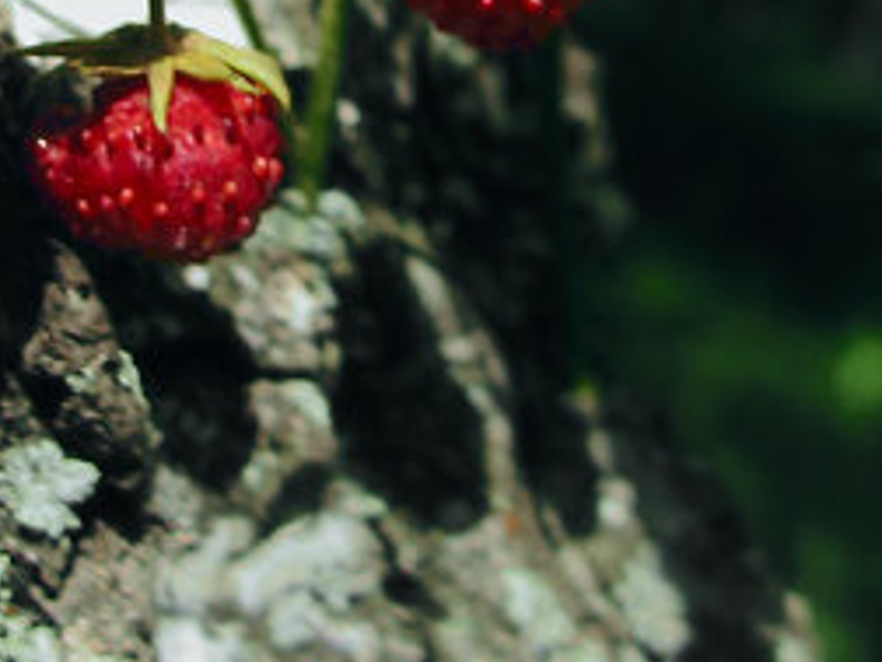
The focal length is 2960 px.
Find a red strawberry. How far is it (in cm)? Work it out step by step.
Pixel: (162, 166)
Opposite edges: (36, 176), (281, 155)
Apparent size = sqrt((281 - 36)^2 + (176 - 155)^2) = 246 px
Real size ≈ 1.3 cm
Depth = focal length * real size / apparent size = 2960 * 1.3 / 246 = 15.6 cm
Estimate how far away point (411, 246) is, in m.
0.183
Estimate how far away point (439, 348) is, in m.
0.183
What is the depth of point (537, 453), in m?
0.191
